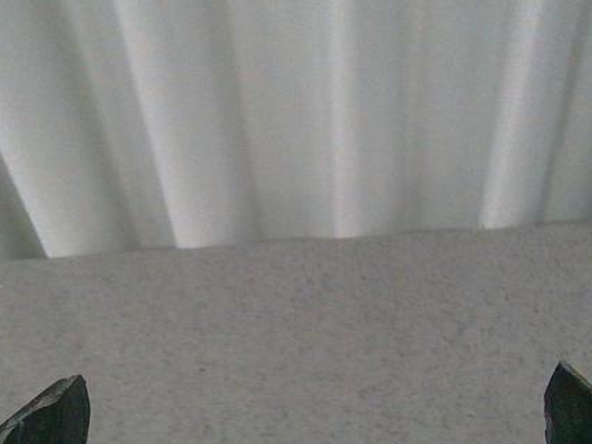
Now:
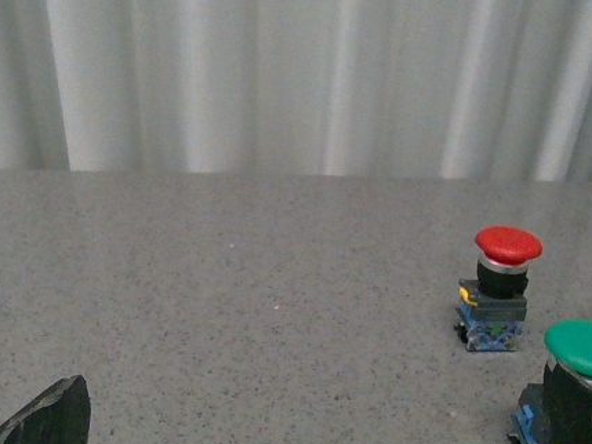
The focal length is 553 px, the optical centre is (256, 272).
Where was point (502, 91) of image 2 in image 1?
[560, 115]
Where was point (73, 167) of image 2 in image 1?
[49, 251]
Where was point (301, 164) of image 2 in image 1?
[307, 224]
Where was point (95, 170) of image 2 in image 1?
[71, 252]
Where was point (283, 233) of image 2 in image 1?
[276, 361]
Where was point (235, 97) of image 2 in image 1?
[216, 158]
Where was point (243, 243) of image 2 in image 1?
[226, 385]
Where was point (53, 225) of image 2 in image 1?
[13, 363]
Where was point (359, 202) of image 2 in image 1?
[376, 285]
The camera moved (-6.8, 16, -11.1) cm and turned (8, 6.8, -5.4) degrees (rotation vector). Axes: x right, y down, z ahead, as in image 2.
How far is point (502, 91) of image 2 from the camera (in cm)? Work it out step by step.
Match in image 1: (560, 115)
Lens distortion: small
With the camera's turn undone = (560, 115) rotated by (-8, -6.8, 5.4) degrees = (482, 226)
Parallax in y = 226 - 91 = 135 px
Pixels from centre = 226 - 272 = -46 px
Depth = (focal length * move down - pixels from centre * move ahead) / parallax = (553 * 16 - (-46) * (-11.1)) / 135 = (8848 - 510.6) / 135 = 8337.4 / 135 = 61.8 cm
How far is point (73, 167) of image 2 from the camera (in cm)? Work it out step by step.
Match in image 1: (49, 251)
Lens distortion: small
With the camera's turn undone = (49, 251) rotated by (-8, -6.8, 5.4) degrees = (-31, 306)
Parallax in y = 306 - 167 = 139 px
Pixels from centre = 306 - 272 = 34 px
Depth = (focal length * move down - pixels from centre * move ahead) / parallax = (553 * 16 - 34 * (-11.1)) / 139 = (8848 - (-377.4)) / 139 = 9225.4 / 139 = 66.4 cm
